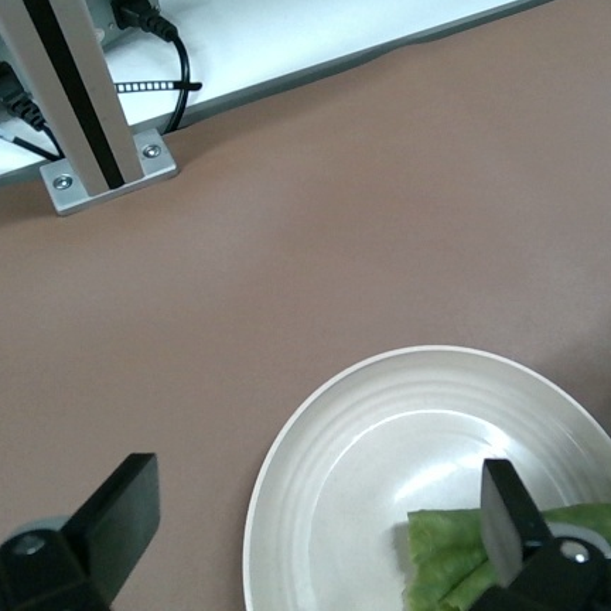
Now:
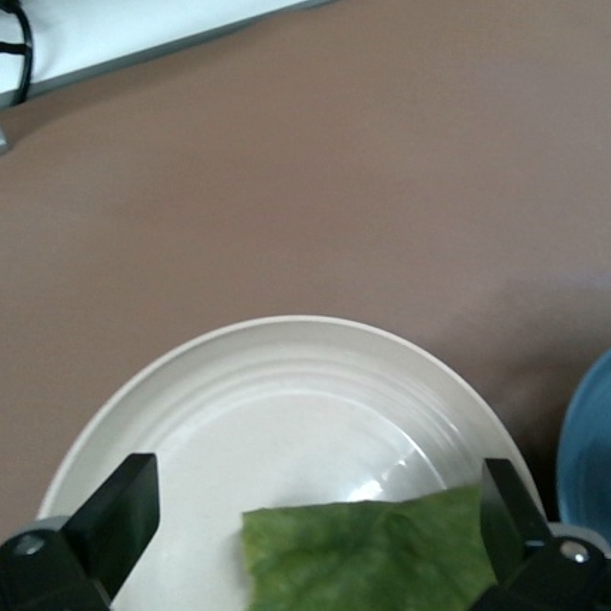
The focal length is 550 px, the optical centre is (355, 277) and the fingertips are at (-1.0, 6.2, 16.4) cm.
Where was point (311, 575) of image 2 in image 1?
[459, 567]
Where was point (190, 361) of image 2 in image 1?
[353, 380]
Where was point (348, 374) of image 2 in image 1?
[481, 397]
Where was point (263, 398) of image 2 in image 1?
[411, 414]
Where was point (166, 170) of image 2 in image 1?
[311, 199]
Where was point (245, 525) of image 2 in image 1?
[411, 523]
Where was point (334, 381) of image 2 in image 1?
[469, 402]
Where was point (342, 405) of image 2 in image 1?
[475, 424]
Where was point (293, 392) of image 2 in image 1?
[434, 410]
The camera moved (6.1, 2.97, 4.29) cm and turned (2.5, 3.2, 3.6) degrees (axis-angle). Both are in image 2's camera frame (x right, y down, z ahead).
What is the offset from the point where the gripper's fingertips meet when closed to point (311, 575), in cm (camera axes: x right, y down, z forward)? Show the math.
Same point in image 1: (459, 567)
Lens distortion: small
Without the rotation = (459, 567) rotated by (-2.5, -3.2, -3.6) degrees = (449, 589)
Parallax in x = 449 − 311 = 138 px
Pixels from centre = 449 − 355 = 94 px
Depth = (focal length × move right − pixels from centre × move ahead) ÷ parallax = (550 × 6.1 − 94 × 4.29) ÷ 138 = (3355 − 403.26) ÷ 138 = 2951.74 ÷ 138 = 21.4 cm
Right of the camera = (x − centre x) × depth ÷ focal length = (311 − 355) × 21.4 ÷ 550 = -1.7 cm
Down from the camera = (y − centre y) × depth ÷ focal length = (575 − 277) × 21.4 ÷ 550 = 11.6 cm
From the fingertips = (right, down, depth) − fingertips = (-1.7, 11.6, 21.4) − (-1.0, 6.2, 16.4) = (-0.7, 5.4, 5.0) cm
If I closed now, would that point be between the fingertips? no
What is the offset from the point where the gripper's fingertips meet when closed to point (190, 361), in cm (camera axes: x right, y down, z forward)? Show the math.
Same point in image 1: (353, 380)
Lens distortion: small
Without the rotation = (353, 380) rotated by (-2.5, -3.2, -3.6) degrees = (329, 406)
Parallax in x = 329 − 190 = 139 px
Pixels from centre = 329 − 355 = -26 px
Depth = (focal length × move right − pixels from centre × move ahead) ÷ parallax = (550 × 6.1 − (-26) × 4.29) ÷ 139 = (3355 − (-111.54)) ÷ 139 = 3466.54 ÷ 139 = 24.9 cm
Right of the camera = (x − centre x) × depth ÷ focal length = (190 − 355) × 24.9 ÷ 550 = -7.5 cm
Down from the camera = (y − centre y) × depth ÷ focal length = (361 − 277) × 24.9 ÷ 550 = 3.8 cm
From the fingertips = (right, down, depth) − fingertips = (-7.5, 3.8, 24.9) − (-1.0, 6.2, 16.4) = (-6.5, -2.4, 8.5) cm
If I closed now, would that point be between the fingertips? no
